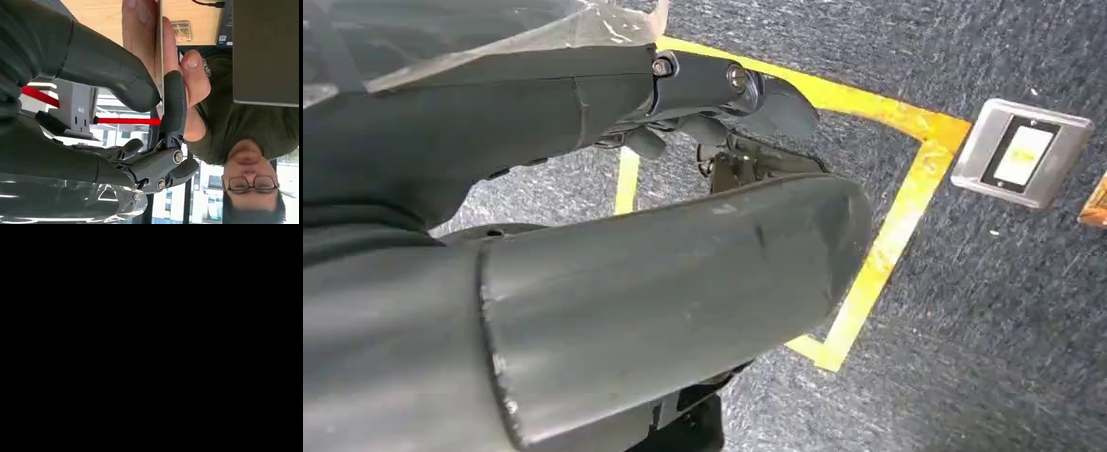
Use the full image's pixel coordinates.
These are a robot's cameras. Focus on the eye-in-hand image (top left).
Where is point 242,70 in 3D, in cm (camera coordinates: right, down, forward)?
(11.6, -5.2, 24.5)

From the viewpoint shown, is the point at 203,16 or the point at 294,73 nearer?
the point at 294,73

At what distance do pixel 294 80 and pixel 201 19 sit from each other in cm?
30.6

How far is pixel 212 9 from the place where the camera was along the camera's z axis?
43.3 cm

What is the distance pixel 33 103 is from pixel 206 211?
280.7 cm

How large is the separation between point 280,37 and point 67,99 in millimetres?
1131

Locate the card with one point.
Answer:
(158, 56)

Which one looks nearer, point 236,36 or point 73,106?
point 236,36

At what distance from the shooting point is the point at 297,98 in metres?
0.217

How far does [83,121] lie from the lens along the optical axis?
127.5 centimetres

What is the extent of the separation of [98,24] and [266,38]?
426mm

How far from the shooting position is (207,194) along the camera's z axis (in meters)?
3.023

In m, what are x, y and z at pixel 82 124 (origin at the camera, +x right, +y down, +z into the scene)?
(-0.408, 0.078, 1.255)

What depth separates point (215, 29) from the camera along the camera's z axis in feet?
1.650

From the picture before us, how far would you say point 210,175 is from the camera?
307.3 centimetres

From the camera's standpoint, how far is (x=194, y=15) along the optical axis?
0.458 m

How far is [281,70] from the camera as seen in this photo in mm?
235

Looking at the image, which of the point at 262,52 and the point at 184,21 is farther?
the point at 184,21
